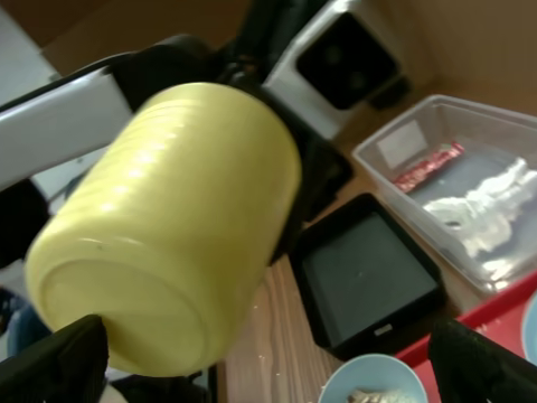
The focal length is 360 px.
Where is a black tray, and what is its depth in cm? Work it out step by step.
Position in the image: (367, 274)
Edge pixels: (306, 310), (414, 242)
Apparent size = √((414 − 306)² + (310 − 242)²) = 128 px
Actual size ≈ 19.0 cm
Distance = focal length × actual size / apparent size = 360 × 19.0 / 128 = 53.4 cm
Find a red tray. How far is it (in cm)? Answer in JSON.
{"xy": [493, 318], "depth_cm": 39.9}
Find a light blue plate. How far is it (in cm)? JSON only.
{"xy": [375, 373], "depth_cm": 40.4}
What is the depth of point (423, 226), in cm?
53.3
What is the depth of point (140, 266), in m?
0.09
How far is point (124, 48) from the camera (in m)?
0.82
